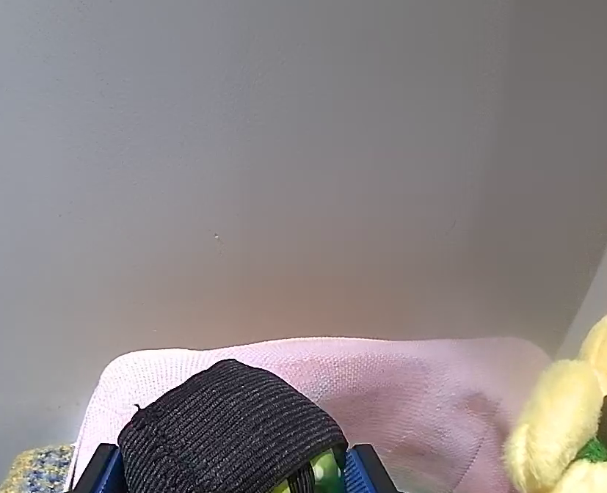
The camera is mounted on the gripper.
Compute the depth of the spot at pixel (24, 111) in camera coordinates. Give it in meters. roughly 0.210 meters
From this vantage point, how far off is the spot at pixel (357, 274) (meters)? roughly 0.331 meters
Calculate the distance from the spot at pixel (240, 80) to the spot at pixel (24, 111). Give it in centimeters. roughly 12.2 centimeters
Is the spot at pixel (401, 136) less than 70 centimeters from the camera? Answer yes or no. yes
